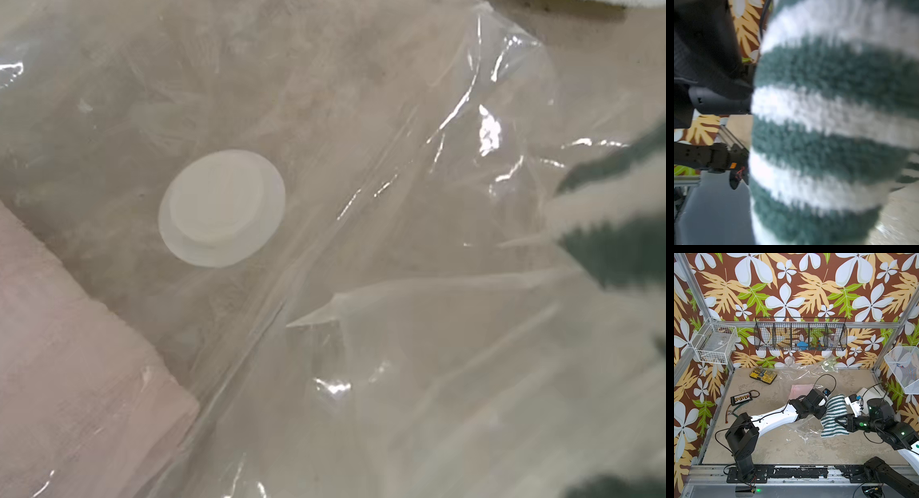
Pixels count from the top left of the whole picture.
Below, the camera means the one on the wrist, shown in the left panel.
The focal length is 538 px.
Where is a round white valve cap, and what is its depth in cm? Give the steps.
Pixel: (220, 209)
Opposite edges: (175, 255), (269, 161)
Size in pixels = sqrt((269 - 175)^2 + (255 - 161)^2) = 133 px
True size ≈ 6.4 cm
Depth = focal length * true size / size in pixels = 538 * 6.4 / 133 = 25.9 cm
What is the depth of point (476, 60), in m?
0.31
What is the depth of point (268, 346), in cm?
24.8
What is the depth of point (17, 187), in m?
0.26
